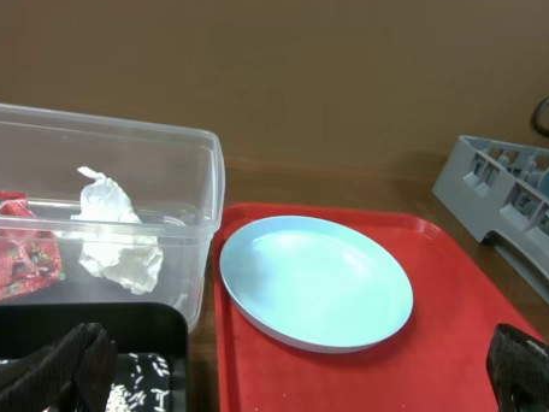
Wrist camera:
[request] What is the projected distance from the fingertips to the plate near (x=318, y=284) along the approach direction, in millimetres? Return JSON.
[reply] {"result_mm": 239}
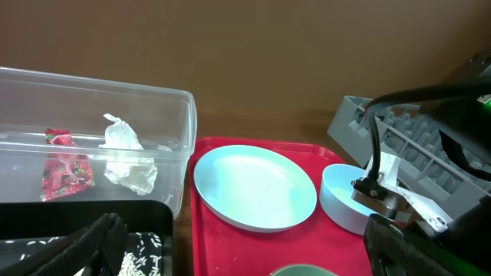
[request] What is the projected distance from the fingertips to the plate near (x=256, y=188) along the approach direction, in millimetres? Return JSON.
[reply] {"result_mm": 240}
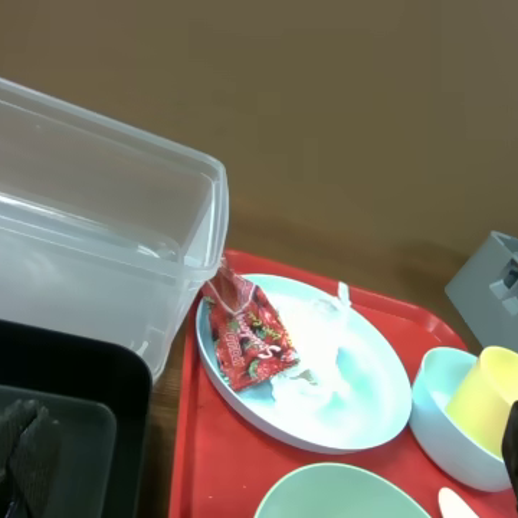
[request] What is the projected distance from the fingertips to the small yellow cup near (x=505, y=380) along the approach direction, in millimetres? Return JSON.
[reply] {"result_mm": 197}
